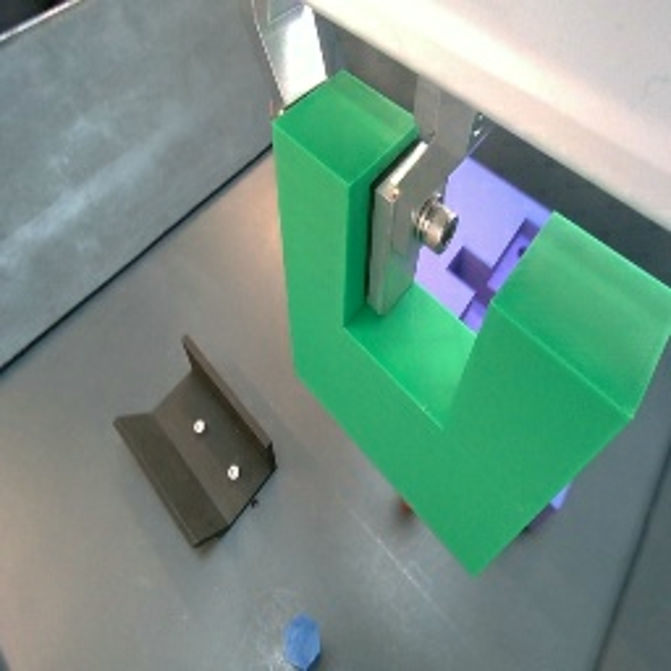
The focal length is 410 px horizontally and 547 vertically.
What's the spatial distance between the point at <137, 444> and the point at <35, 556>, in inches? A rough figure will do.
roughly 4 inches

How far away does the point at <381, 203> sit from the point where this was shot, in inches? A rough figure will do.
roughly 4 inches

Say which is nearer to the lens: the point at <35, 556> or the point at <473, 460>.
the point at <473, 460>

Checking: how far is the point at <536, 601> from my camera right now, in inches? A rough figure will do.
roughly 13 inches

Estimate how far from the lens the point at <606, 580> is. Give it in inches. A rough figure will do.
roughly 14 inches

